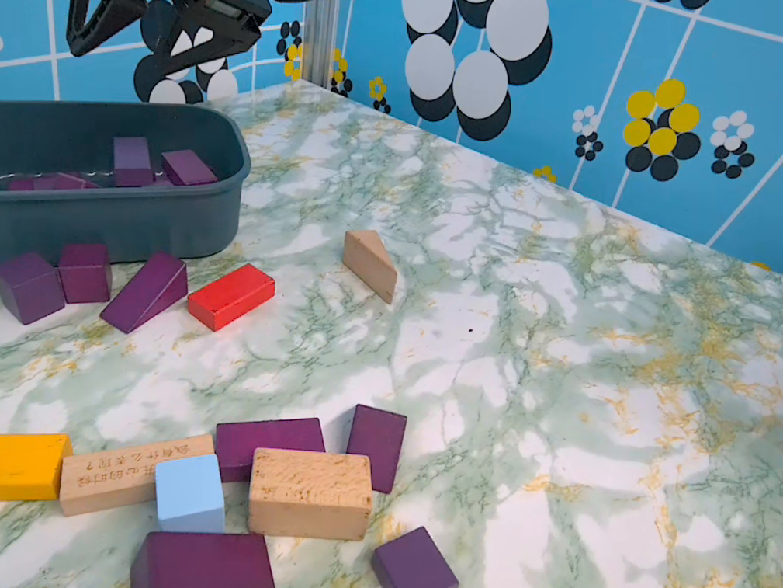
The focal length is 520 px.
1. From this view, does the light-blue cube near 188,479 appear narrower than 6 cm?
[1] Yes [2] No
1
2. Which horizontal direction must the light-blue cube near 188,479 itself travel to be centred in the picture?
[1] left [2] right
2
